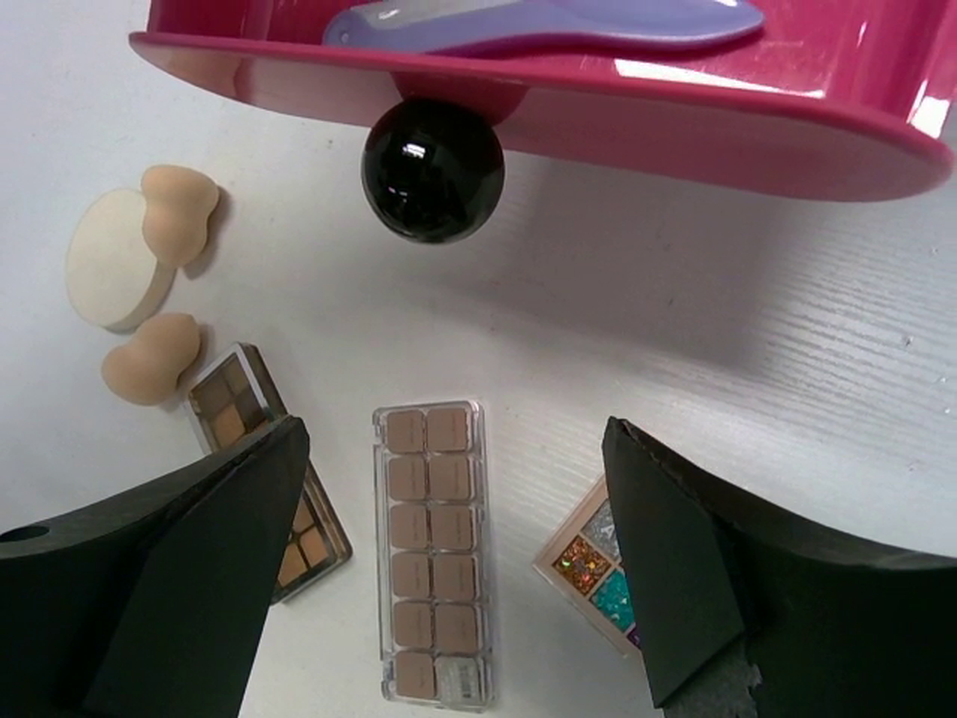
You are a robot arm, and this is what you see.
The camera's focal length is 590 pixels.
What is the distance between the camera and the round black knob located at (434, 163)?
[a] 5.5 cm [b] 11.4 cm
b
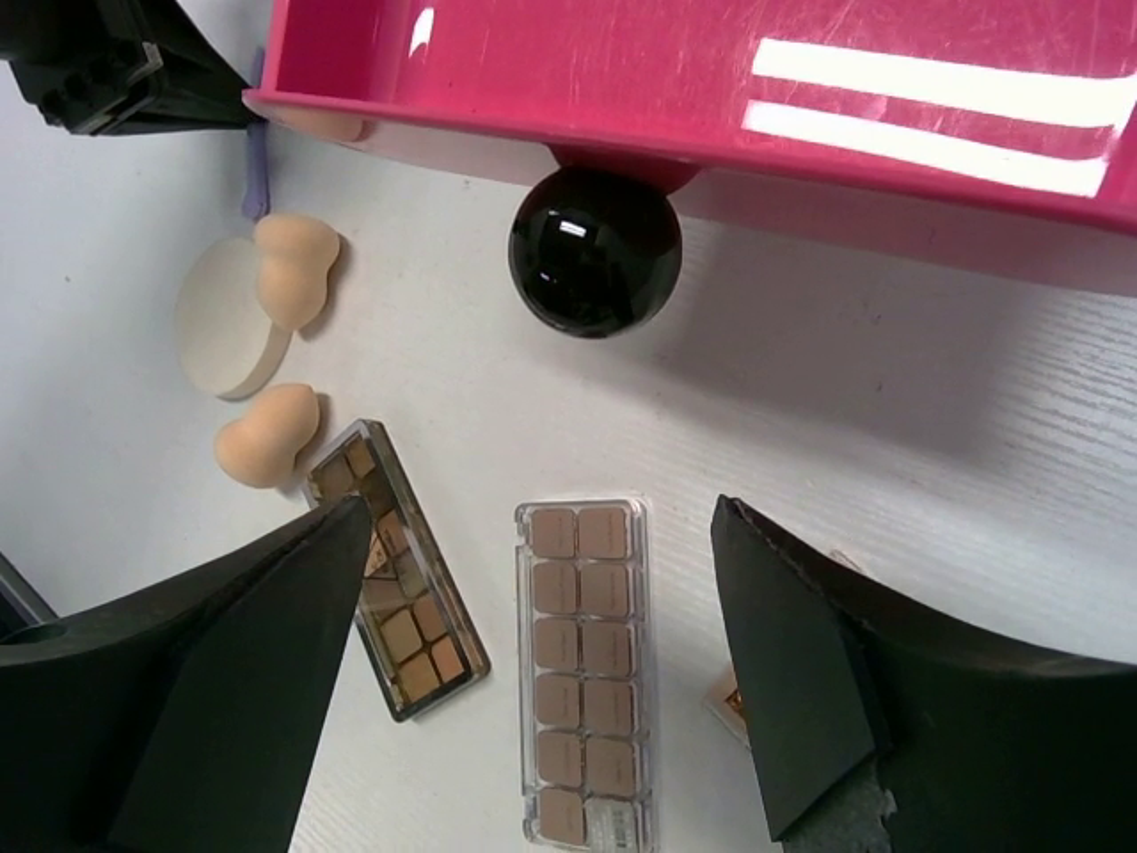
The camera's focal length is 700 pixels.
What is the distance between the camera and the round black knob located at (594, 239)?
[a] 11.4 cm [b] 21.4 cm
a
